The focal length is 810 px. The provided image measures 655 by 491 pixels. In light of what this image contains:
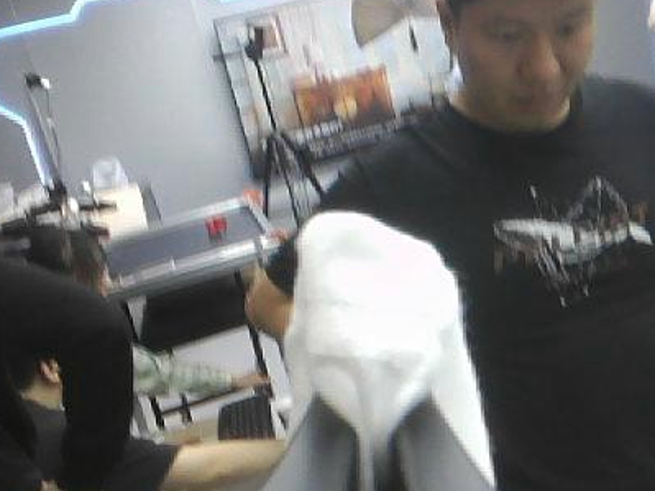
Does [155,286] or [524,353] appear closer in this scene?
[524,353]

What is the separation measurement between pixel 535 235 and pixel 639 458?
0.888 ft

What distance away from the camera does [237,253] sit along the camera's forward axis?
7.833ft

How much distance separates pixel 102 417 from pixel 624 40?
14.564 ft

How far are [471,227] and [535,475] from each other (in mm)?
280

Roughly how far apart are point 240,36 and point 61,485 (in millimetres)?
4255

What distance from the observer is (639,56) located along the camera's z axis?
4747mm

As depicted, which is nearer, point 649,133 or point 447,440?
point 447,440

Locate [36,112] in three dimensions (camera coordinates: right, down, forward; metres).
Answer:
(-1.773, -0.817, 5.079)

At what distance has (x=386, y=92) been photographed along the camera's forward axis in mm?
5100

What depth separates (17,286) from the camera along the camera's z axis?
3.246 feet

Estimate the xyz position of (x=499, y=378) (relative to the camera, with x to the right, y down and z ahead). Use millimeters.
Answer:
(172, 133, 804)

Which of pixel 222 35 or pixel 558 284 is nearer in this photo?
pixel 558 284

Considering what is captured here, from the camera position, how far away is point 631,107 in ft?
2.546

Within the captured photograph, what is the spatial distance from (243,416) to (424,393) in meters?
1.918

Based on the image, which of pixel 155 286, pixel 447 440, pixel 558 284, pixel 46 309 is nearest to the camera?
pixel 447 440

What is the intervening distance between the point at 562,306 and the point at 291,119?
444.5 centimetres

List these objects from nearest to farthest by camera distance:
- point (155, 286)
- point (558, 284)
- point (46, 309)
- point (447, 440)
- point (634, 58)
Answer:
point (447, 440) < point (558, 284) < point (46, 309) < point (155, 286) < point (634, 58)

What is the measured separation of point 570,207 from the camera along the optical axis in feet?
2.461

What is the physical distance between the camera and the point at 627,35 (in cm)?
472.1

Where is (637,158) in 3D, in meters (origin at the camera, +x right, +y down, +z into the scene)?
(0.297, -0.083, 0.764)

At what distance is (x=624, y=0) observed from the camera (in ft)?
15.369

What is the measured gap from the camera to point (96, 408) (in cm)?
104.4
